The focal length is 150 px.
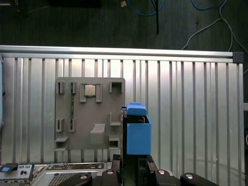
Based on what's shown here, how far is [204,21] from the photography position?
1.392m

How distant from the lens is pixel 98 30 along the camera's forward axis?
1.297 metres

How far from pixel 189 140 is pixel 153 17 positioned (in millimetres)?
1197

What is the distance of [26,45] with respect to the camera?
1244 millimetres

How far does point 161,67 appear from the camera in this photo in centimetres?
49.1

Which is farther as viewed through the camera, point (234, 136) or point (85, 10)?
point (85, 10)

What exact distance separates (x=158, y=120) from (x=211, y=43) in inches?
49.86

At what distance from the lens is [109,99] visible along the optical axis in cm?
46.3

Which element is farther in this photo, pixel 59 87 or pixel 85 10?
pixel 85 10

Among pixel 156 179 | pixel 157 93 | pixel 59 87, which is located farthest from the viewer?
pixel 157 93

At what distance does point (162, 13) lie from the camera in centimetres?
135.7

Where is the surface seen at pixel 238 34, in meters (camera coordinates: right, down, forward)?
(1.069, -0.565, 1.417)

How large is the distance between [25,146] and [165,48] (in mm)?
1241

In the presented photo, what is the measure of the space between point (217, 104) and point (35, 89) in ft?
1.892

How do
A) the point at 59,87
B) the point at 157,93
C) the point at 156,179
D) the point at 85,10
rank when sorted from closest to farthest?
the point at 156,179 < the point at 59,87 < the point at 157,93 < the point at 85,10

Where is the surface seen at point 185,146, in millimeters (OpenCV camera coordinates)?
(197, 165, 487)

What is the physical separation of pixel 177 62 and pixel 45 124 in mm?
453

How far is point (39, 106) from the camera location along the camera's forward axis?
0.452 m

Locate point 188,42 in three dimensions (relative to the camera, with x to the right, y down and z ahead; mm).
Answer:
(578, -470, 1367)

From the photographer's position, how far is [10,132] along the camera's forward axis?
0.443 metres

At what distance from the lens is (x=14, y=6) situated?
1.137 metres

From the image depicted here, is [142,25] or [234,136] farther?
[142,25]

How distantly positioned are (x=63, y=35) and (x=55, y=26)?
0.099m
